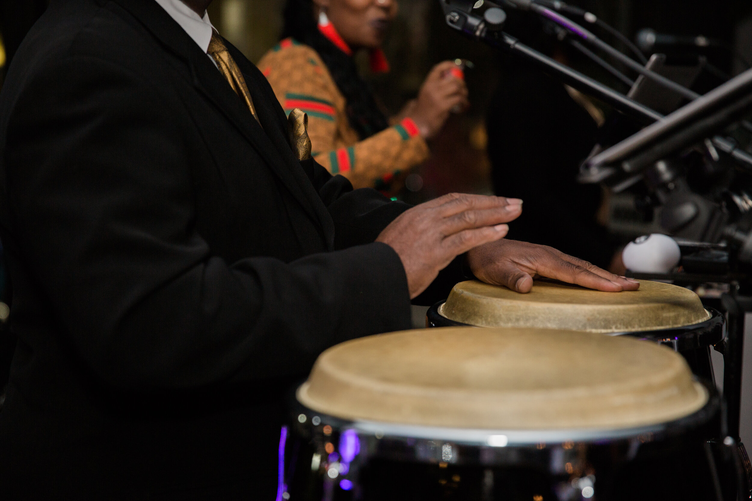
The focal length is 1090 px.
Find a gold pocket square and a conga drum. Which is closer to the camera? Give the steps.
Gold pocket square: pixel (299, 134), depth ≈ 129.7 cm
Conga drum: pixel (591, 314), depth ≈ 109.2 cm
Compare the depths: 109.2 < 129.7
Closer: conga drum
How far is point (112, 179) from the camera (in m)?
0.949
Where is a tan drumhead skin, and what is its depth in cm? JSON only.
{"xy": [502, 381], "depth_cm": 89.2}
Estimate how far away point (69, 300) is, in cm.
94.3
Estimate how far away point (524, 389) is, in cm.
87.4
